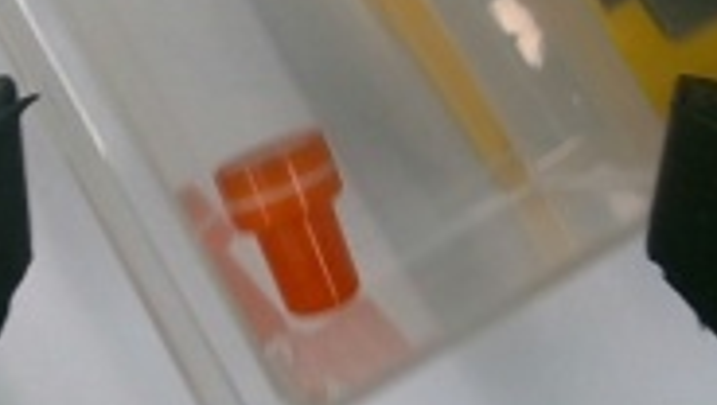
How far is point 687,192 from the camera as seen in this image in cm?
9.8

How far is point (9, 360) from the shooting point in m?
0.305

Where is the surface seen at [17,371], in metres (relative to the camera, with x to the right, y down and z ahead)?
(-0.124, 0.062, 0.305)

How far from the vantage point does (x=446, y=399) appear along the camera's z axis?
0.328 metres

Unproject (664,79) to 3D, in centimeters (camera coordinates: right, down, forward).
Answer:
(7.4, -3.0, 21.1)

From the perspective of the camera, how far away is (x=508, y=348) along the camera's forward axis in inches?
13.03

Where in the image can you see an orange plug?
(294, 220)

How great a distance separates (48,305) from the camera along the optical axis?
30.6 cm

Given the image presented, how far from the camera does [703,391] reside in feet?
1.120

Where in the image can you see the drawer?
[266,52]

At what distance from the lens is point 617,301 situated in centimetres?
33.7

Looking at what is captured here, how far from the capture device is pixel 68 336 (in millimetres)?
308
